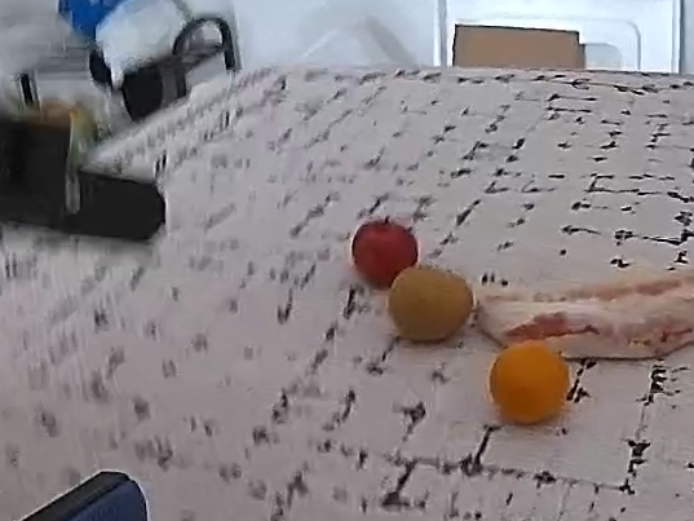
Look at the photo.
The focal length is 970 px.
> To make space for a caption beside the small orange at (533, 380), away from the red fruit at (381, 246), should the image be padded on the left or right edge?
right
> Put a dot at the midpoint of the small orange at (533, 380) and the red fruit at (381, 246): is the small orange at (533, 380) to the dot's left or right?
right
